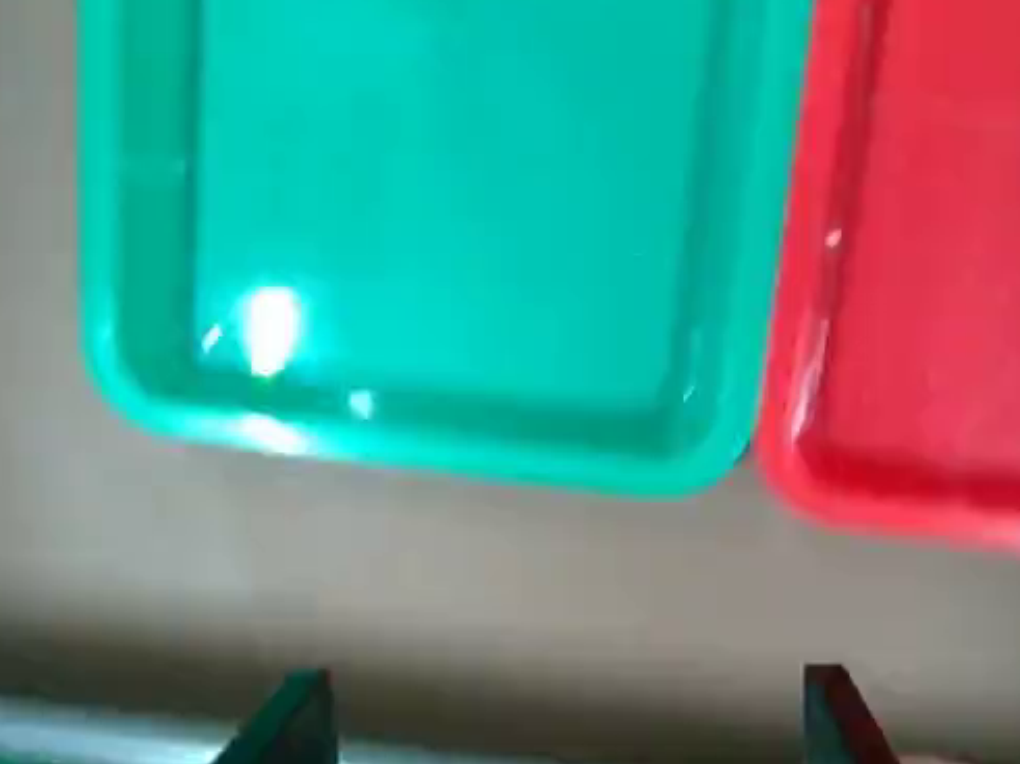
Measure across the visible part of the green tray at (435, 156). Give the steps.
Physical span ≈ 26.5 cm
Edges: (82, 191), (784, 191)
Span in the image = 784 - 82 = 702 px
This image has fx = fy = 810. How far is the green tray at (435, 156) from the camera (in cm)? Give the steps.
Distance = focal length × physical span / span in the image = 810 × 26.5 / 702 = 30.6 cm
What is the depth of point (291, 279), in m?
0.333
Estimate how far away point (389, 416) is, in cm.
31.8
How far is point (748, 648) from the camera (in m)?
0.348
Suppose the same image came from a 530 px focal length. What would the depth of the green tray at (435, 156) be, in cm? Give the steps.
Distance = focal length × physical span / span in the image = 530 × 26.5 / 702 = 20.0 cm
